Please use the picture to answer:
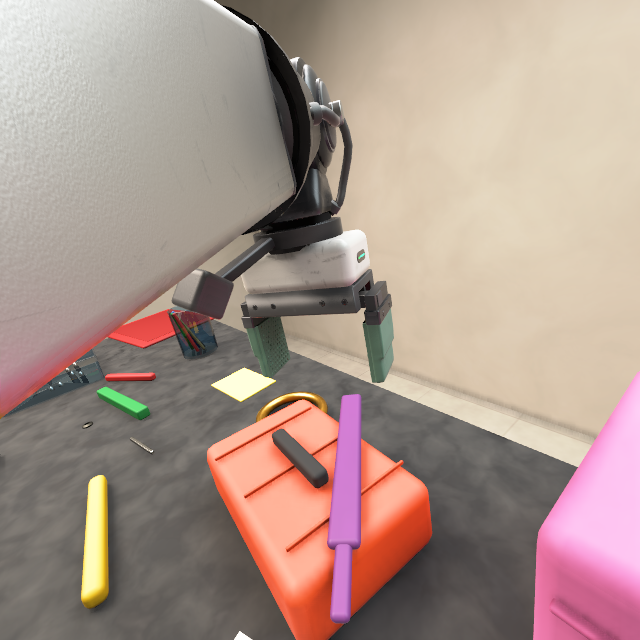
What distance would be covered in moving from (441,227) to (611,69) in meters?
0.72

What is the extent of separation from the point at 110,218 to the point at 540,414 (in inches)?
72.08

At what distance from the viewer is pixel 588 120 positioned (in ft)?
3.49

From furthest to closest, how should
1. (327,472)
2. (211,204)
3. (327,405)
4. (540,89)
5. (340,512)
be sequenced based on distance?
(540,89), (327,405), (327,472), (340,512), (211,204)

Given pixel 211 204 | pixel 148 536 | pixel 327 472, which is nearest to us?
pixel 211 204

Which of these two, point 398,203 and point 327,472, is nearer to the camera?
point 327,472

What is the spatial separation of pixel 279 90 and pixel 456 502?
0.42 metres

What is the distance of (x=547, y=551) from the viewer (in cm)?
16.8

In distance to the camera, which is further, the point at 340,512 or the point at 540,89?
the point at 540,89

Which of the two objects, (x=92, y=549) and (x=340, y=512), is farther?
(x=92, y=549)

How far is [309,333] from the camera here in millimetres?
2846

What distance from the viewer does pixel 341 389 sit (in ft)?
2.14

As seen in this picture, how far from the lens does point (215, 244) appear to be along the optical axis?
3.42 inches

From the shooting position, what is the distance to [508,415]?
1.58 meters

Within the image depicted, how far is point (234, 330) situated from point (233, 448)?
2.413 ft

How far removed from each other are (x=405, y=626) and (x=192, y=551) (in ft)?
0.78

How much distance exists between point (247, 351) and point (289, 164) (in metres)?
0.81

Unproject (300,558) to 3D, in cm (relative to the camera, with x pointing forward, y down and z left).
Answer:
(27.5, 19.4, 1.6)

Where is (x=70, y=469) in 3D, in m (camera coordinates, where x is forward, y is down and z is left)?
(0.569, 0.251, 0.419)

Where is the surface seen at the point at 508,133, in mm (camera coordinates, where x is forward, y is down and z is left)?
(1243, -685, -692)

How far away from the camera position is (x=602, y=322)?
1215 mm

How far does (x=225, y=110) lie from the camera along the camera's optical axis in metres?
0.10

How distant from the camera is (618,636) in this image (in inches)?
5.93
